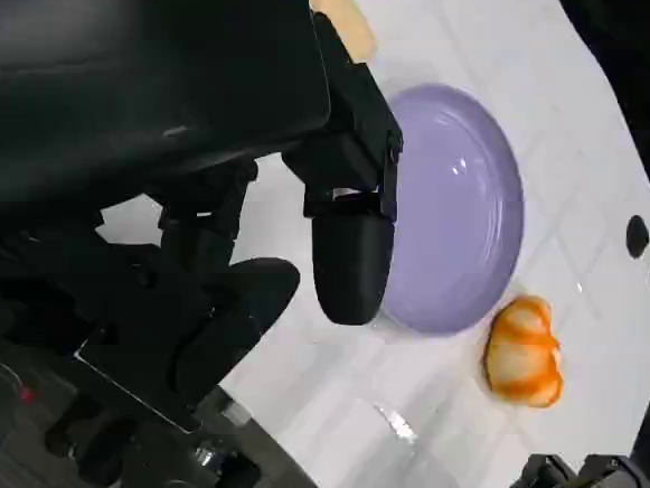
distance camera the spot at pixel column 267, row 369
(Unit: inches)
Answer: 12
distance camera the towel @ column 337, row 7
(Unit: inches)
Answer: 12
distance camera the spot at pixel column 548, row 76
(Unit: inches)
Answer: 18
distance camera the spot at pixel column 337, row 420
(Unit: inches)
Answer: 13
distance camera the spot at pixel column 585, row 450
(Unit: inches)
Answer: 20
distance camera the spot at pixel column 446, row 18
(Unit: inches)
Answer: 15
